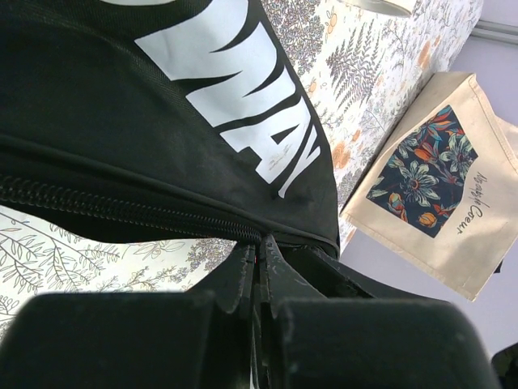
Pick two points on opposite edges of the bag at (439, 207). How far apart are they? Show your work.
Physical size ≈ 30.9 cm
Edge pixels: (406, 258), (497, 119)
Size in the image = √((497 - 406)² + (258 - 119)²) = 166 px
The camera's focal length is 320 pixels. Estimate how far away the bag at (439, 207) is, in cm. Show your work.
Depth = focal length × physical size / size in the image = 320 × 30.9 / 166 = 59.6 cm
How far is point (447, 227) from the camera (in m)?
0.539
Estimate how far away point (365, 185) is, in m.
0.588
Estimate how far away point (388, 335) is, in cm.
3.1
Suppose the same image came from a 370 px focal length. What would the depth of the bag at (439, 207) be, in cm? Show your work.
Depth = focal length × physical size / size in the image = 370 × 30.9 / 166 = 68.9 cm
